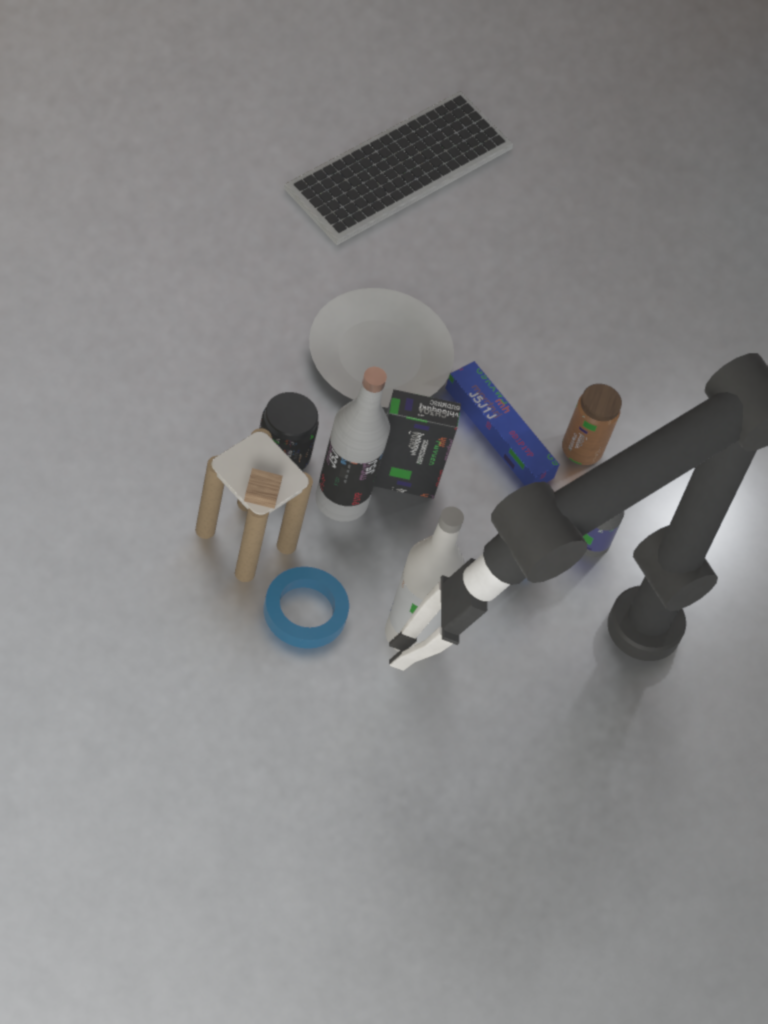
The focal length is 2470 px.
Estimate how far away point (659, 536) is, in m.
3.277
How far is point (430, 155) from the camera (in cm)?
381.8
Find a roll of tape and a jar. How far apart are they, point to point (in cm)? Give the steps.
Roll of tape: at (294, 630), depth ≈ 332.2 cm
Jar: at (592, 424), depth ≈ 348.2 cm
Offset in the image plane ≈ 50.2 cm
Depth offset = 348.2 - 332.2 = 16.0 cm
Distance = √(offset in the image plane² + depth offset²) = √(50.2² + 16.0²) = 52.7 cm
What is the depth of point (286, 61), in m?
3.896
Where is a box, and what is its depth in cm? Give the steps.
Pixel: (501, 425)
Edges: (456, 370), (547, 481)
Size in the image = √((547 - 456)² + (481 - 370)²) = 144 px
Actual size ≈ 21.2 cm
Depth = focal length × actual size / size in the image = 2470 × 21.2 / 144 = 363.6 cm
